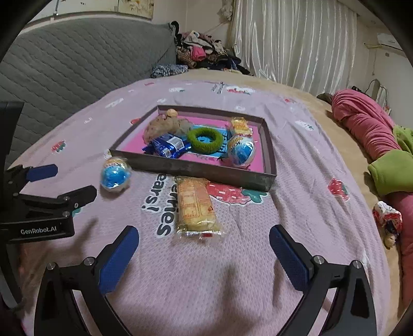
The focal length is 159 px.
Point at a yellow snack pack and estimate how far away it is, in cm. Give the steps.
Location: (195, 207)
Endpoints: (177, 205), (212, 204)
Span in the image = √((212 − 177)² + (205 − 204)²) = 35 px
Actual span ≈ 4.2 cm
Distance = focal length × actual span ÷ span in the image = 159 × 4.2 ÷ 35 = 19.1 cm
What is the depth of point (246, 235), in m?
0.182
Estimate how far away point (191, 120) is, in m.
0.400
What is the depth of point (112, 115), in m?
0.426
